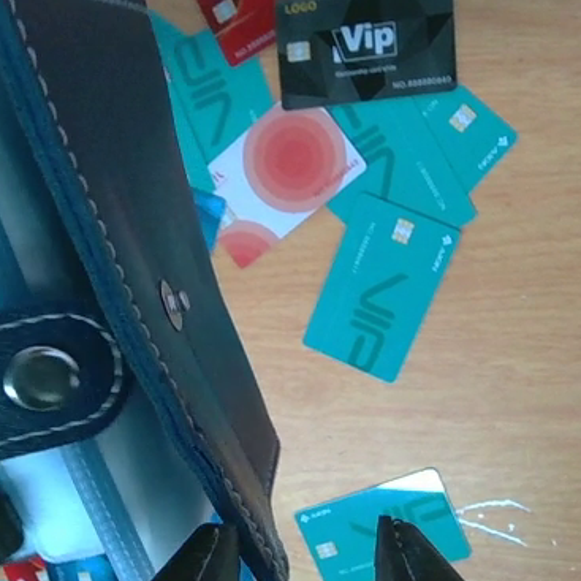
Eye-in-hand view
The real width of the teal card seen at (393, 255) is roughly 5.2 cm.
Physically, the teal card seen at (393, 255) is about 8.3 cm in length.
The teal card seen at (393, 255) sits 31.2 cm from the camera.
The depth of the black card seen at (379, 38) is 29.6 cm.
